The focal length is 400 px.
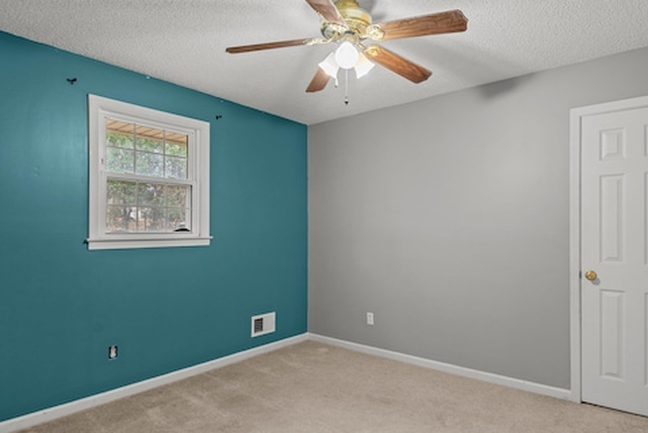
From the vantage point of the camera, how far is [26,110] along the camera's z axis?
9.19 feet

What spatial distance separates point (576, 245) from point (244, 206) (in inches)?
118

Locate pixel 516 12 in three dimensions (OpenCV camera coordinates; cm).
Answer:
(113, -119, 235)

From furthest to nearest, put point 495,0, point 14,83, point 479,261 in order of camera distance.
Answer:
1. point 479,261
2. point 14,83
3. point 495,0

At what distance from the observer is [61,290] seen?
2.92 m

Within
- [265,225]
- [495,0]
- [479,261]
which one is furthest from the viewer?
[265,225]

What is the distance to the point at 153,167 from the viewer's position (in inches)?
138

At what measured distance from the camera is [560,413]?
109 inches

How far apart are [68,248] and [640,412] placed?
420 centimetres

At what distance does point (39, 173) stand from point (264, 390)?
2276mm

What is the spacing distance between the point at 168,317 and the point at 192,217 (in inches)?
35.6

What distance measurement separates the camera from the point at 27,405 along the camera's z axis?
274 cm

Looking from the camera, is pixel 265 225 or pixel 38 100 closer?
pixel 38 100

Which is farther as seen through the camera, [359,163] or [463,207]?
[359,163]

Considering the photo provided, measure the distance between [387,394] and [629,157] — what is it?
8.21ft

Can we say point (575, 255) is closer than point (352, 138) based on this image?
Yes

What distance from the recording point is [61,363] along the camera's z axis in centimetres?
290

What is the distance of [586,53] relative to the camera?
9.39ft

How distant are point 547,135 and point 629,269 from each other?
3.81 feet

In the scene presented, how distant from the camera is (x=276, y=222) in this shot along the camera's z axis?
450 centimetres

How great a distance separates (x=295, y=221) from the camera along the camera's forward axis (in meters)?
4.75

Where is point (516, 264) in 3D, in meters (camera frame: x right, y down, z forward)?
(1.61, 0.40, 3.31)

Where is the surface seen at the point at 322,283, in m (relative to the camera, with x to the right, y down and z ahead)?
(-0.01, 0.79, 4.72)
